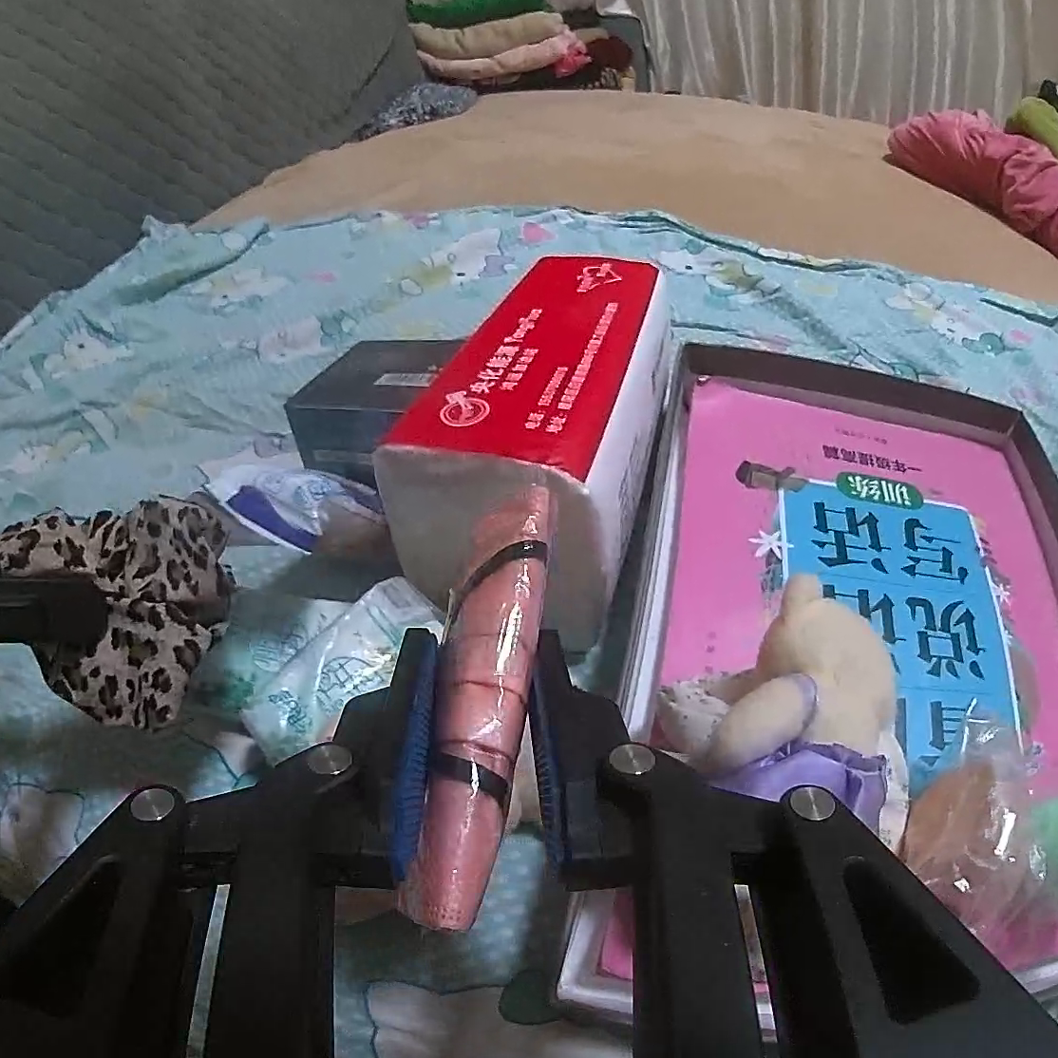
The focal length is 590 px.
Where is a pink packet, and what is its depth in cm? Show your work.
Location: (487, 699)
Edge pixels: (434, 698), (526, 714)
Apparent size = √((526 - 434)² + (714 - 698)²) = 93 px
Real size ≈ 1.6 cm
Depth = focal length · real size / apparent size = 590 · 1.6 / 93 = 10.2 cm
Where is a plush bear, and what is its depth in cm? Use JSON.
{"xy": [811, 681], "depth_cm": 12.8}
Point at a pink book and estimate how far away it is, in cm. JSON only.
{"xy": [859, 547], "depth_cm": 21.9}
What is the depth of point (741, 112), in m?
1.103
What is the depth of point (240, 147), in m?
0.863
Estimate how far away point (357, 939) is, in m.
0.138
